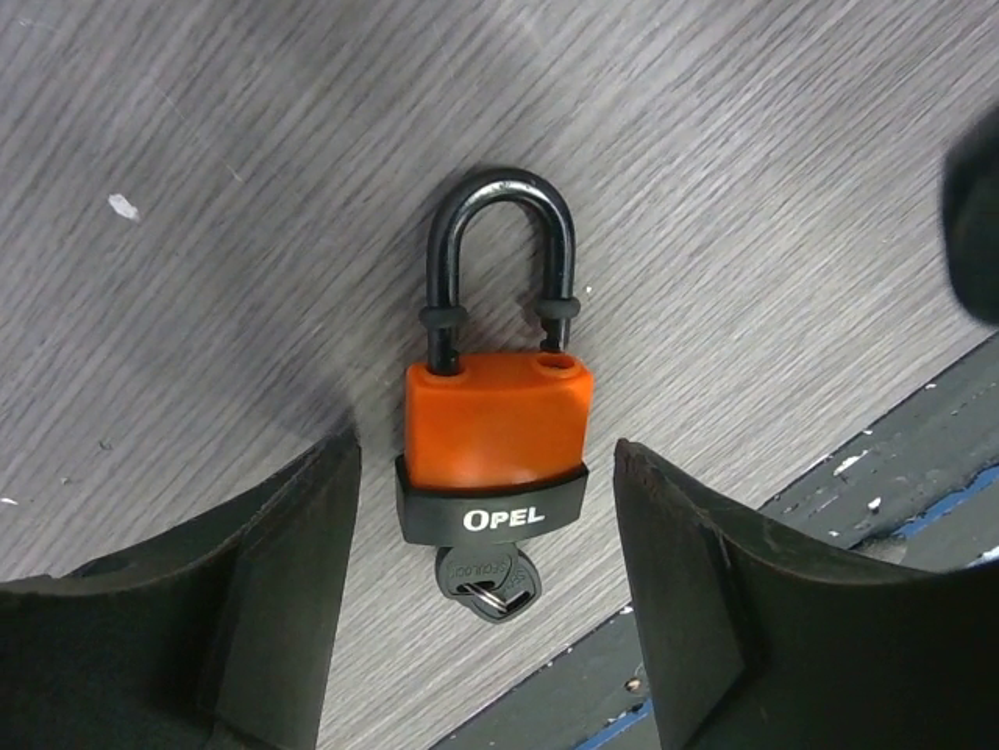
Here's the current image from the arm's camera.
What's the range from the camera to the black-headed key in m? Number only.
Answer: 0.172
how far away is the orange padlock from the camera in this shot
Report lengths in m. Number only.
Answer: 0.136
